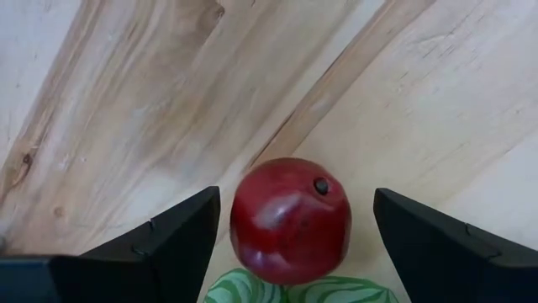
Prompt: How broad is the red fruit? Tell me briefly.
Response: Best guess: 0.045m.

